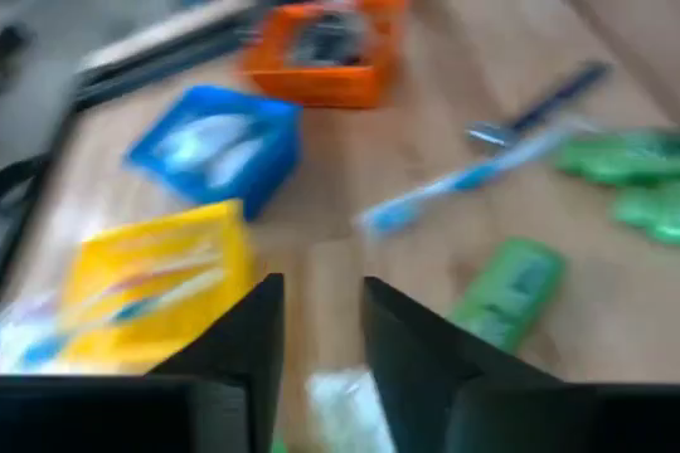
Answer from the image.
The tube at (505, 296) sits 17.1cm from the gripper's fingertips.
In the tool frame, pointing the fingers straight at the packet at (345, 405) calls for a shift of 2.6cm to the right and 12.9cm down.
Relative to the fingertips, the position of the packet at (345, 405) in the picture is lower.
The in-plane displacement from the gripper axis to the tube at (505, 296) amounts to 11.6cm to the right and 6.0cm down.
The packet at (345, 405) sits 16.5cm from the gripper's fingertips.
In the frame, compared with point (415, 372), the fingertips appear higher.
